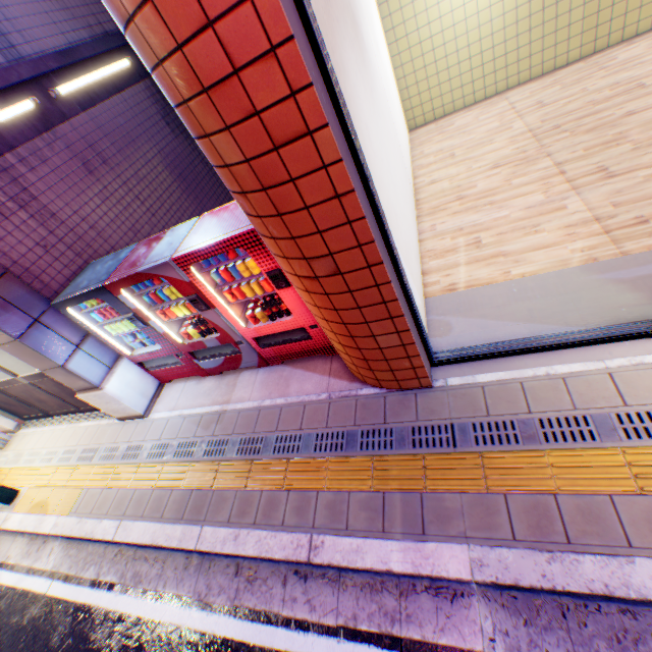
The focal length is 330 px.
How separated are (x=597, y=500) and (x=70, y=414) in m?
8.15

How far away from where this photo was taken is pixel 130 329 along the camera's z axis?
486cm

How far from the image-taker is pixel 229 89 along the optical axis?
1.69 m

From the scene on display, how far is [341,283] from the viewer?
259 cm

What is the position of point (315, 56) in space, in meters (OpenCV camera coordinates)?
(-0.06, -1.45, 1.75)

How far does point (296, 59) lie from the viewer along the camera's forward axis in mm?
1556

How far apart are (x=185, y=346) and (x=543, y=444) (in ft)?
14.4

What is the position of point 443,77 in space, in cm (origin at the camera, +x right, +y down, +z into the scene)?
(270, -569, 747)

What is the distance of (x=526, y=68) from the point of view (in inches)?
282

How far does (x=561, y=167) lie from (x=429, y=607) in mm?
5951

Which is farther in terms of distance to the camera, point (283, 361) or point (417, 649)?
point (283, 361)

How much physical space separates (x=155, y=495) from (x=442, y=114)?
9725 mm

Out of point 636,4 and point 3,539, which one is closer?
point 3,539

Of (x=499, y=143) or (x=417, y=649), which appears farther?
(x=499, y=143)

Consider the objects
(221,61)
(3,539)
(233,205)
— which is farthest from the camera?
(3,539)

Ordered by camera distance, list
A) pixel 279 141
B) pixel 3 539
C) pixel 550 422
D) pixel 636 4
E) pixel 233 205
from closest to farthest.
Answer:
pixel 279 141, pixel 550 422, pixel 233 205, pixel 3 539, pixel 636 4

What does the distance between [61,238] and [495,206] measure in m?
6.58

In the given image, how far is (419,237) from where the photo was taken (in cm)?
538

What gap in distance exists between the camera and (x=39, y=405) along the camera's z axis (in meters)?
6.27

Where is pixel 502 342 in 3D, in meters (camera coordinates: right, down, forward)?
(1.87, 0.18, 3.44)

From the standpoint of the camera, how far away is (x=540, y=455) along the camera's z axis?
2721 millimetres

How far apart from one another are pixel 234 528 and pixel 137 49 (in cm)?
404

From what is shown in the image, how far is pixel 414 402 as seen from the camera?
11.5 feet
